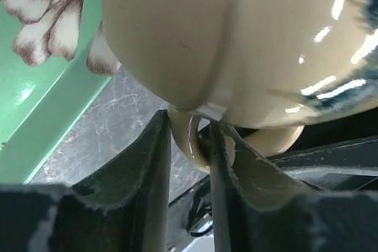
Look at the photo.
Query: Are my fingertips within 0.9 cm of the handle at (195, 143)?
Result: No
